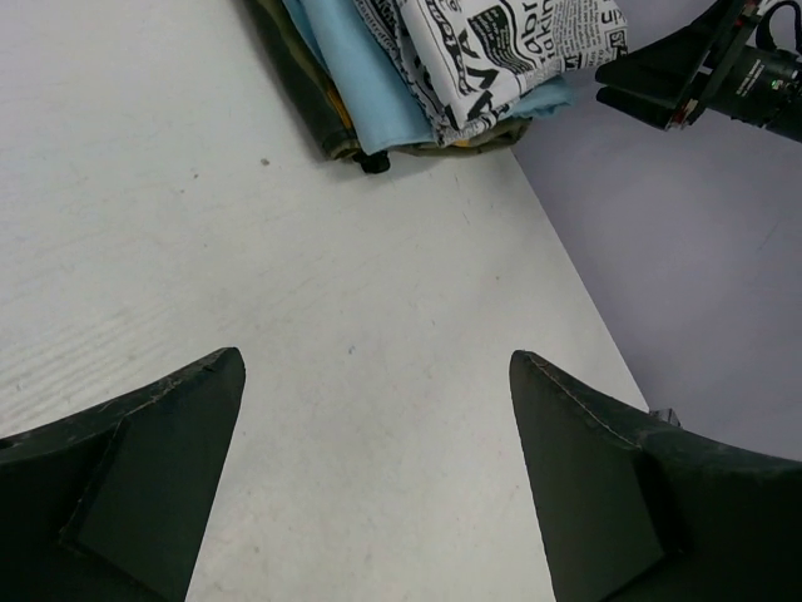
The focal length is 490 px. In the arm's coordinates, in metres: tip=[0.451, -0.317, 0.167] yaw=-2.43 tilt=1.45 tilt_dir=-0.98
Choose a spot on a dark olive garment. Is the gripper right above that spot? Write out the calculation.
Dark olive garment: at (301, 89)
Where the gripper would land: (181, 444)
Gap right in the picture ≈ 0.020 m
Gap up in the picture ≈ 0.254 m
Picture right, in the arm's axes = (cos(yaw), sin(yaw)) = (cos(-2.43), sin(-2.43)) = (-0.757, -0.653)
Picture up, in the arm's axes = (-sin(yaw), cos(yaw)) = (0.653, -0.757)
Move = gap right × picture right + gap up × picture up = 0.020 × (-0.757, -0.653) + 0.254 × (0.653, -0.757) = (0.151, -0.205) m
Goal = tip + move = (0.451, -0.317) + (0.151, -0.205) = (0.602, -0.522) m
Distance to move = √(0.151² + (-0.205)²) = 0.255 m
Lined up (within 0.02 m)? 0.255 ≥ 0.02, so no
